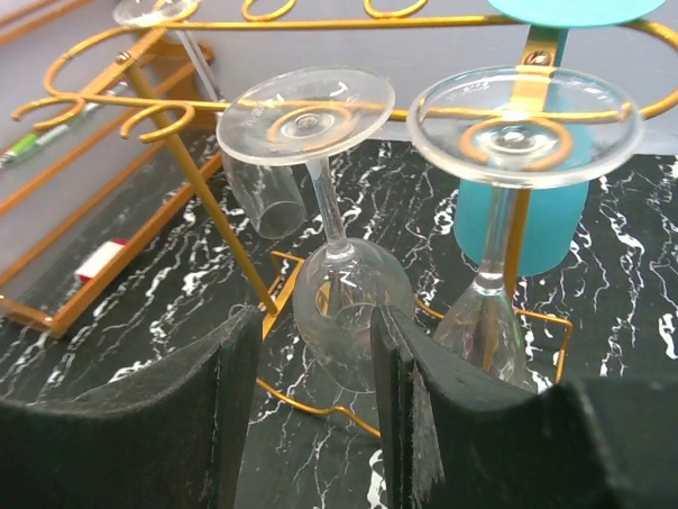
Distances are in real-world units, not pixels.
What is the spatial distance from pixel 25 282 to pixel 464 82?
710 millimetres

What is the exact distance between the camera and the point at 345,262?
0.22 metres

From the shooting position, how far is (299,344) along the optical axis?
0.50 m

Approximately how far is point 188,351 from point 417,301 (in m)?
0.43

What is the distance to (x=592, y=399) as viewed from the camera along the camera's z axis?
0.117ft

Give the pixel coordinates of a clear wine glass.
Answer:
(346, 310)

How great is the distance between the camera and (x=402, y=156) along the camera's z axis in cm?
70.3

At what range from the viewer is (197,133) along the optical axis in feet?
2.85

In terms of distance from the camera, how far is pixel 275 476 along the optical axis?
1.328ft

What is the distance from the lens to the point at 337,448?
0.41 m

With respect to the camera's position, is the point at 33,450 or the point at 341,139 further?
the point at 341,139

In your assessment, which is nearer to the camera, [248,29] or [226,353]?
[226,353]

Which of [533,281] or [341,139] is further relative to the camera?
[533,281]

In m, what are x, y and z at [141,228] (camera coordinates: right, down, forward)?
(-0.292, -0.038, 0.654)

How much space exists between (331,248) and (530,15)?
13.5cm

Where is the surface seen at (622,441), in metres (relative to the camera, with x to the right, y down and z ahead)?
(0.021, 0.014, 0.033)

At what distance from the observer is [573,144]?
0.13 metres

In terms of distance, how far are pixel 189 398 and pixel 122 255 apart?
0.61 meters
